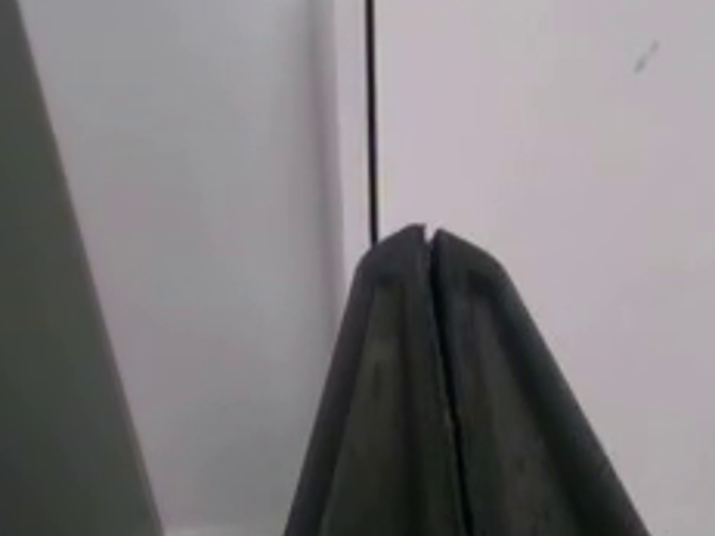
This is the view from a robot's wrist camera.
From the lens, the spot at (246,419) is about 79.3 cm away.
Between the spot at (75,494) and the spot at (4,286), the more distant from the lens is the spot at (75,494).
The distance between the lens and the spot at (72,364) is 63.3 cm.
